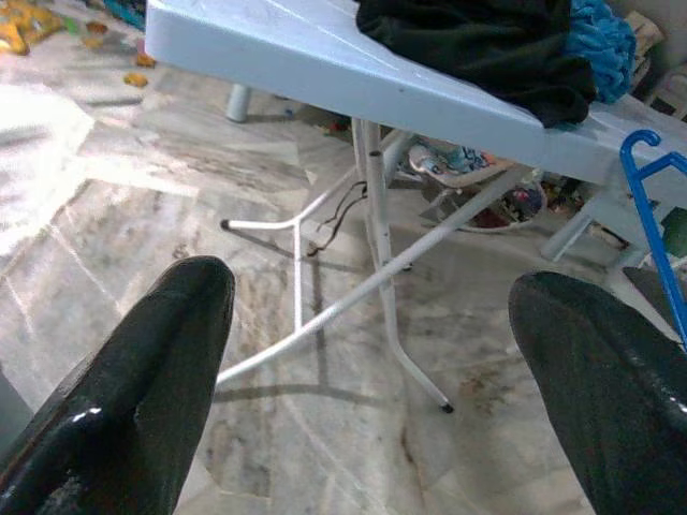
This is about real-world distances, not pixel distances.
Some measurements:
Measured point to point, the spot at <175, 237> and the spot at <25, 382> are 19.0 in apart.
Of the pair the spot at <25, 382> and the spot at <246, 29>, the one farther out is the spot at <25, 382>.
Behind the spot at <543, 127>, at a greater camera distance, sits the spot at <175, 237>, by 29.4 in.
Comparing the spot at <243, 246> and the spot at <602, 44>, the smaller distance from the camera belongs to the spot at <602, 44>.
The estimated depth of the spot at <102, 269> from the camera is 39.6 in.
